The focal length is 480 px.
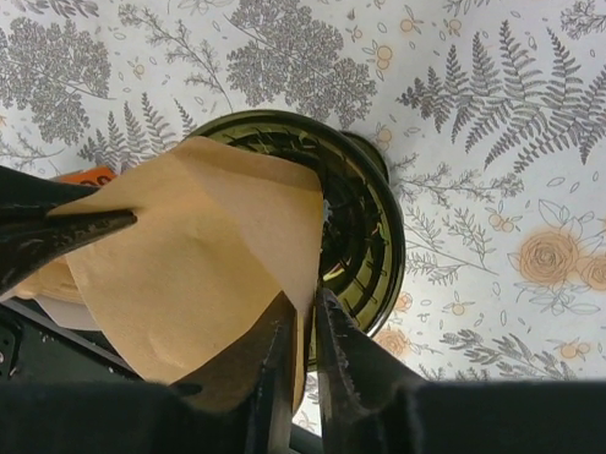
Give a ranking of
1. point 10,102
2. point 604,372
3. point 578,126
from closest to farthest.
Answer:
point 578,126 → point 604,372 → point 10,102

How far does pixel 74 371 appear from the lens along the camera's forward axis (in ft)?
1.604

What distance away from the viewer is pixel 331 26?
1.189 feet

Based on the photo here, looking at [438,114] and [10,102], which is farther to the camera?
[10,102]

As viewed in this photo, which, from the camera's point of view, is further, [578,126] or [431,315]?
[431,315]

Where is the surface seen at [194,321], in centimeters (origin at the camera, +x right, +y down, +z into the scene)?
(-4.2, 3.6, 18.5)

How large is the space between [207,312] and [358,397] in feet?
0.402

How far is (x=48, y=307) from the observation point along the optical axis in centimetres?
36.9

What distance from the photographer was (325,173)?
18.3 centimetres

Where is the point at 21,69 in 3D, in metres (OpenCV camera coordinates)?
(-0.254, -0.142, 0.434)

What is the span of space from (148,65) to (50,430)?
0.416 m

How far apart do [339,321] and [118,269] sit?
0.105 metres

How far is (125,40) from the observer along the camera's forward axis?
1.326 ft

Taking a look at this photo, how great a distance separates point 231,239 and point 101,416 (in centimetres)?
14.2

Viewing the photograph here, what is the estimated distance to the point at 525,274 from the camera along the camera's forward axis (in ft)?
1.194

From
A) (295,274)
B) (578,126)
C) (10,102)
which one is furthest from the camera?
(10,102)

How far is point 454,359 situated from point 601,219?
154 mm

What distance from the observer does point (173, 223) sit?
6.91 inches

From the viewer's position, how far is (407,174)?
0.371 meters

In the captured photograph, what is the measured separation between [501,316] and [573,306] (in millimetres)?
53

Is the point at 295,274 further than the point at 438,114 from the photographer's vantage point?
No

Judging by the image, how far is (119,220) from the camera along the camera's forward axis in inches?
6.17

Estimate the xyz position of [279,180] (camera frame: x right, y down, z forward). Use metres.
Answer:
(-0.007, -0.015, 0.155)
